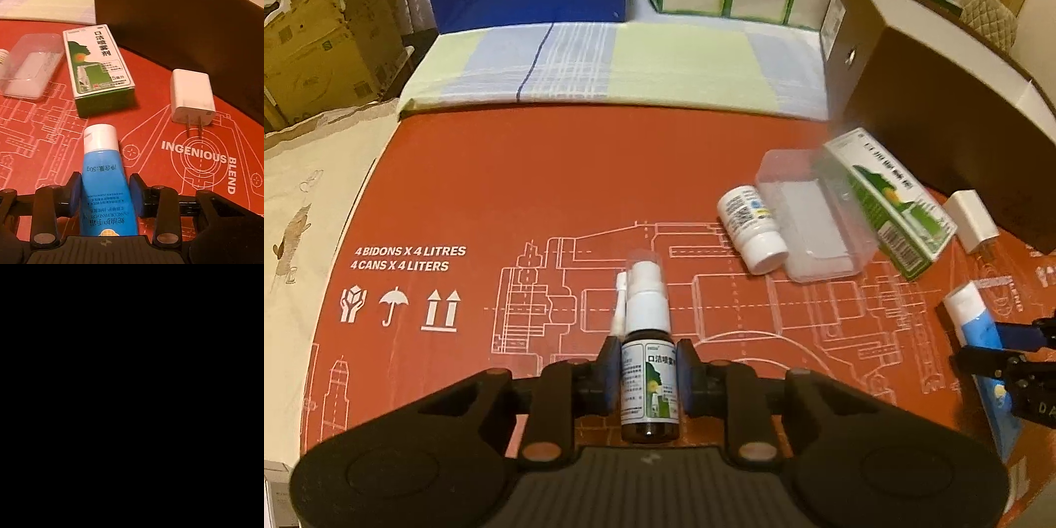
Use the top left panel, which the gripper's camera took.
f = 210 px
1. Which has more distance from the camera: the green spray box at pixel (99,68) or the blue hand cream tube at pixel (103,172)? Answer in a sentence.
Of the blue hand cream tube at pixel (103,172) and the green spray box at pixel (99,68), the one sitting further away is the green spray box.
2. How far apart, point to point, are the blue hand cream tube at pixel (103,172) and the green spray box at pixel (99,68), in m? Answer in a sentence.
A string stretched from the blue hand cream tube at pixel (103,172) to the green spray box at pixel (99,68) would measure 0.108 m.
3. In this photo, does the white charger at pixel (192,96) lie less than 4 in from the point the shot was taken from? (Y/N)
N
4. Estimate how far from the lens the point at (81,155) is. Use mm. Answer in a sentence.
The z-distance from the camera to the point at (81,155) is 180 mm.
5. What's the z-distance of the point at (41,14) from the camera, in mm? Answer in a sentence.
Relative to the camera, the point at (41,14) sits at a depth of 288 mm.
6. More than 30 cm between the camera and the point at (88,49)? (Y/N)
N
